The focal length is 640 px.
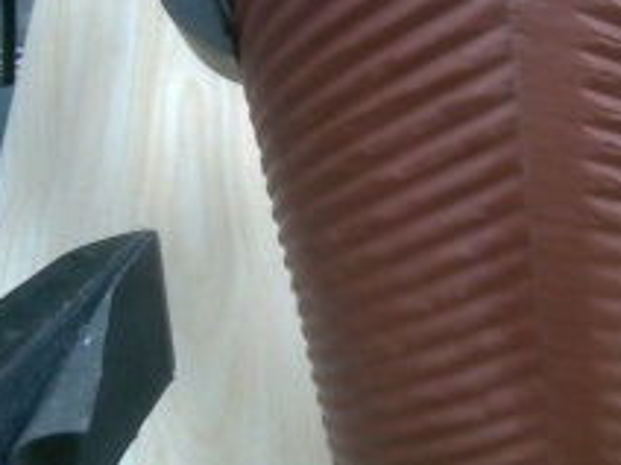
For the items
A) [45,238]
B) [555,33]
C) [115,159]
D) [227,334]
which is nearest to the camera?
[555,33]

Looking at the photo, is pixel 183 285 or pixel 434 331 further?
pixel 183 285

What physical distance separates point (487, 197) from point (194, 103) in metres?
0.209

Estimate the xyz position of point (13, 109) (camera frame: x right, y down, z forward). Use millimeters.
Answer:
(-112, -48, 263)

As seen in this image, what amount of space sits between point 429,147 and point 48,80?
0.780 feet

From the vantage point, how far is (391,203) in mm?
79

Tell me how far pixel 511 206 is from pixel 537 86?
0.047 ft

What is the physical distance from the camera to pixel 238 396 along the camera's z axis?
0.181 m

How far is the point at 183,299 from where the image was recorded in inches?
7.97

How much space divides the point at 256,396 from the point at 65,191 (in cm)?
10.4

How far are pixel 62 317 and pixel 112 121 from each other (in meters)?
0.201

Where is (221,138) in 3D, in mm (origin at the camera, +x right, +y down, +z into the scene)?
(-33, -36, 252)

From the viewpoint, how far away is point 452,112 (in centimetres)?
7.3

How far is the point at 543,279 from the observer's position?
0.074 meters

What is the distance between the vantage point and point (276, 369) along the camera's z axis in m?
0.186

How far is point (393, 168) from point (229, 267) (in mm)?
138

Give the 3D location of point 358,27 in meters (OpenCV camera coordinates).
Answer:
(0.006, -0.025, 0.076)

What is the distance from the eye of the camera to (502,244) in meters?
0.074

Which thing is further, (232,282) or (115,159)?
(115,159)

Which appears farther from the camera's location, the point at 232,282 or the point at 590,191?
the point at 232,282

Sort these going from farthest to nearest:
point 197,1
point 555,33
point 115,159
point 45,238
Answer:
point 115,159 > point 45,238 > point 197,1 > point 555,33

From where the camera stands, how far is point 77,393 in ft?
0.219

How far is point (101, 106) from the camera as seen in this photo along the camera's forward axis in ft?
0.865
